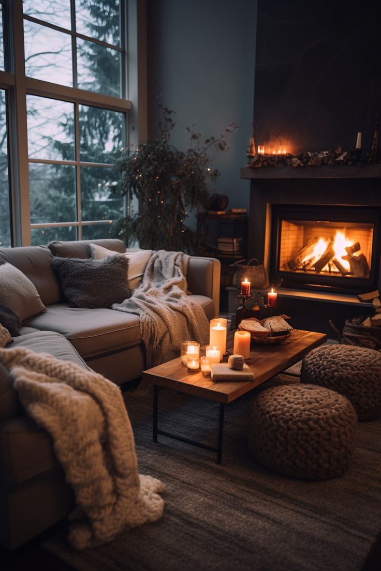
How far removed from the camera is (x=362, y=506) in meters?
1.88

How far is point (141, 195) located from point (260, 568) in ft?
11.3

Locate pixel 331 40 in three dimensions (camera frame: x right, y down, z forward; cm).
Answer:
(107, -187, 393)

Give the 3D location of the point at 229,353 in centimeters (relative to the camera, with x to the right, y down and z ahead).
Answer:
(19, 34, 256)

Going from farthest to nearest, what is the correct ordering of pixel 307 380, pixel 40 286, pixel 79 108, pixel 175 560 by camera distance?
pixel 79 108 > pixel 40 286 > pixel 307 380 > pixel 175 560

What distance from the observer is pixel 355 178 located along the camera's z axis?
13.0 ft

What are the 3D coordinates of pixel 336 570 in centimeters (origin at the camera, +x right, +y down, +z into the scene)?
(44, 86, 155)

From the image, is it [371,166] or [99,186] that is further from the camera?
[99,186]

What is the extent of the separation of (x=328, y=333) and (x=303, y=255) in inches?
29.2

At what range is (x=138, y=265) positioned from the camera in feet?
12.1

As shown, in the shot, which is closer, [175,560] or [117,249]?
[175,560]

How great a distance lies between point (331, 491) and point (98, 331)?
4.52ft

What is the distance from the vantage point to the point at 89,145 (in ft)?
15.3

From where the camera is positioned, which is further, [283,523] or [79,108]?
[79,108]

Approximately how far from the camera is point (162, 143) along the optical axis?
4449 mm

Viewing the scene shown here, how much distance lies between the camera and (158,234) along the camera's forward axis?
4504mm

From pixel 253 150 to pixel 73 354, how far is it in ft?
8.88

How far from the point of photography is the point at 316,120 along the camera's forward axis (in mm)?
4070

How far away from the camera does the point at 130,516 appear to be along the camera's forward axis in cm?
172

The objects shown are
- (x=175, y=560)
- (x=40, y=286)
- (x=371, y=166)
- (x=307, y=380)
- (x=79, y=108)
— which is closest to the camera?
(x=175, y=560)

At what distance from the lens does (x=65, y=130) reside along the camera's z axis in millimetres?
4426

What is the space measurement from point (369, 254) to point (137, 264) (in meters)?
1.91

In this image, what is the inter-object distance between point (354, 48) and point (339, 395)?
2.87 metres
